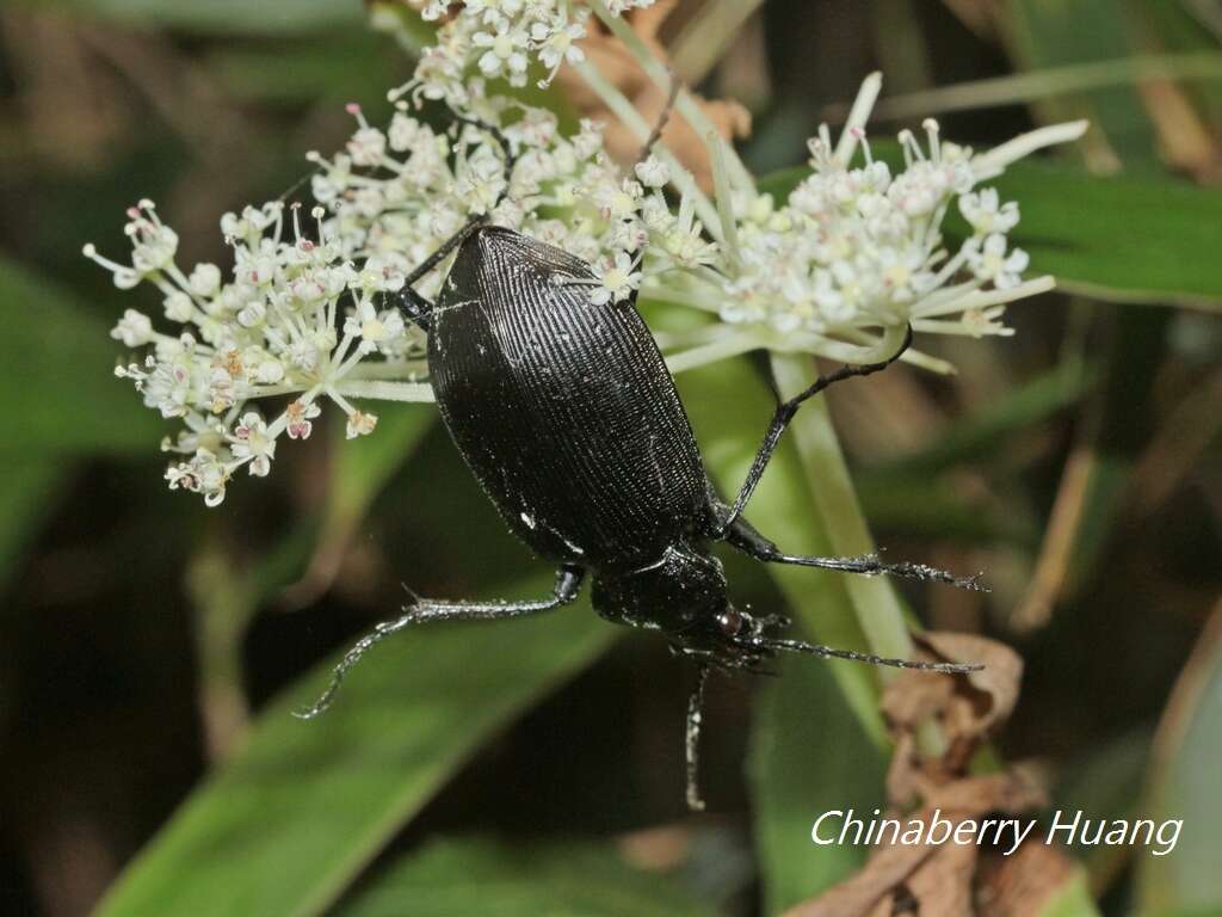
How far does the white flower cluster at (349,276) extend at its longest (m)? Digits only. 0.023
